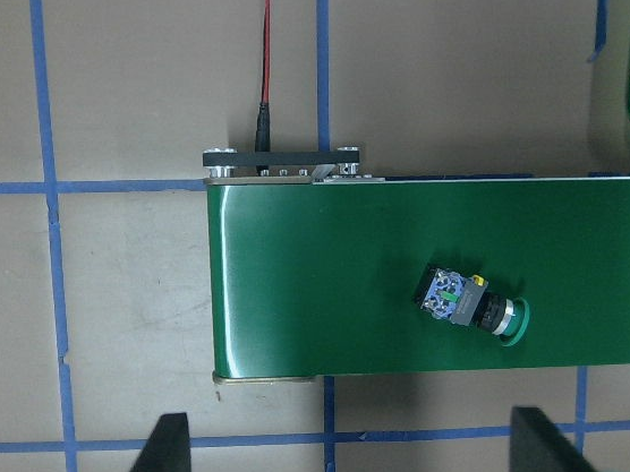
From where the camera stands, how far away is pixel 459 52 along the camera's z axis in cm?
45.8

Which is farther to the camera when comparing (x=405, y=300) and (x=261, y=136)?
(x=261, y=136)

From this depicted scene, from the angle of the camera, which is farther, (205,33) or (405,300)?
(205,33)

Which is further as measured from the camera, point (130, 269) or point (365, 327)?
point (130, 269)

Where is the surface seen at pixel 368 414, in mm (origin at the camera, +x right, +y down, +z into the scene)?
(50, 168, 494)

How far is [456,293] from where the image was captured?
1.288 feet

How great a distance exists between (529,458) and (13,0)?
49.6 centimetres

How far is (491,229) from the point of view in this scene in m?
0.405

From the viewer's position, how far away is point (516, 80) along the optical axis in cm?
46.4

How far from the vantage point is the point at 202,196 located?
18.13 inches

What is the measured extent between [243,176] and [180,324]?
15.5cm

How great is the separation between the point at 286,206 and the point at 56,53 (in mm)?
242

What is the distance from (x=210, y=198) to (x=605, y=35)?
37.2cm

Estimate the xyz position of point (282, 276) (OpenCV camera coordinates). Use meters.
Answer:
(-0.025, 0.031, 0.398)

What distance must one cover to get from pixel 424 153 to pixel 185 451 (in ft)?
1.232

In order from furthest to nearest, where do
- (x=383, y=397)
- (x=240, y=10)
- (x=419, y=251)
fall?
(x=383, y=397) → (x=240, y=10) → (x=419, y=251)

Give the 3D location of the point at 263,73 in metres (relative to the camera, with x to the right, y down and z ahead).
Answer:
(-0.044, -0.140, 0.448)

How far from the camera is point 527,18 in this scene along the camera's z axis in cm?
45.8

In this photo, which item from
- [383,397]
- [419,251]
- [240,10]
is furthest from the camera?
[383,397]

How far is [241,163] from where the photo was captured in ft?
1.285

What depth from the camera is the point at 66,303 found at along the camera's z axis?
1.526ft

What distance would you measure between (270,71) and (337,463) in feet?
1.196

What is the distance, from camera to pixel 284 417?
1.607ft
